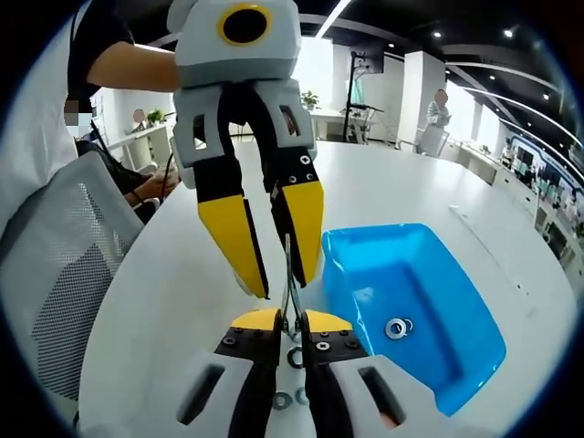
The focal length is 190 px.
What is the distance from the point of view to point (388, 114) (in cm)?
350.1

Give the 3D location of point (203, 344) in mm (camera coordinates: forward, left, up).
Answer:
(120, 71, -97)

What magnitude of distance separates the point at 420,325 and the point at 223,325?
0.17m

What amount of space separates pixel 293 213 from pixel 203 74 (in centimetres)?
9.8

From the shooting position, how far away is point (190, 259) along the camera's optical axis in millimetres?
193

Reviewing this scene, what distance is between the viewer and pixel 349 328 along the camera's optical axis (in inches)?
3.22

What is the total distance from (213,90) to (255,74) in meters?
0.03

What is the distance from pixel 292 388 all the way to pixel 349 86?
1.97 metres

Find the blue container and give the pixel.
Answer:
[461,370]

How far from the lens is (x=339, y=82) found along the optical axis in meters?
3.24

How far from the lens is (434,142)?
1736mm

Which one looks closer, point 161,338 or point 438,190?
point 161,338

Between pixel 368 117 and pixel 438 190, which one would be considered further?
pixel 368 117

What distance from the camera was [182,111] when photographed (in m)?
0.08

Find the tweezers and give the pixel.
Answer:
(290, 296)

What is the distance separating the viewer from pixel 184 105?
0.274ft

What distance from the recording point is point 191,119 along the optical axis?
83 millimetres

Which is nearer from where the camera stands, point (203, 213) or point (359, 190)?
point (203, 213)

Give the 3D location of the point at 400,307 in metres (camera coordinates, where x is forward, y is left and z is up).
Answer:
(0.148, -0.100, -0.079)

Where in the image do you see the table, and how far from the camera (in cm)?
(183, 302), 14.9 cm
